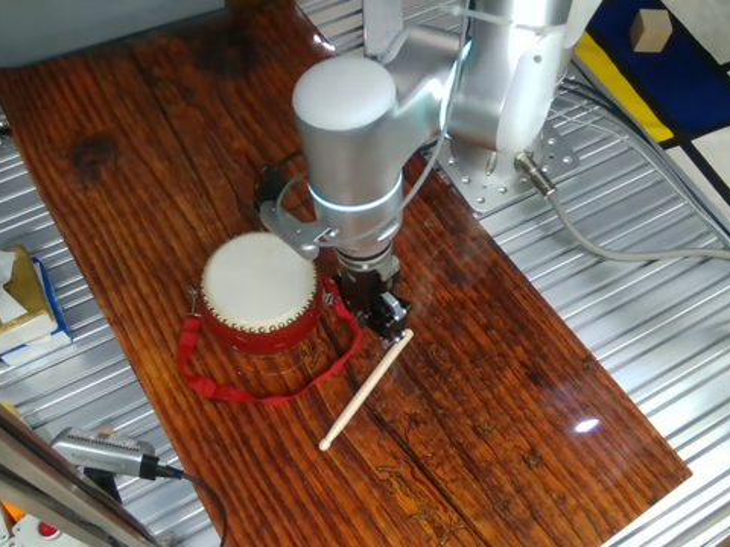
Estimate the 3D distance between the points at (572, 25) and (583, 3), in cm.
3.8
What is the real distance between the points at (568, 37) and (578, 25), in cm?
2.1
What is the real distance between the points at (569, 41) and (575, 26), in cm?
3.5
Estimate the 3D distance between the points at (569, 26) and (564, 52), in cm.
6.5
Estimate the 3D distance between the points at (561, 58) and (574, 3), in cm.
12.1
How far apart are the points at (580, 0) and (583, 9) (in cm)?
2.6
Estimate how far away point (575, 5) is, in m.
0.881
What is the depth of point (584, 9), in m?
0.904
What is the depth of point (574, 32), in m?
0.947
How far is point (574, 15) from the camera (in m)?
0.900
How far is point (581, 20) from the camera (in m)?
0.928
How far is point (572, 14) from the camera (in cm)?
89.5
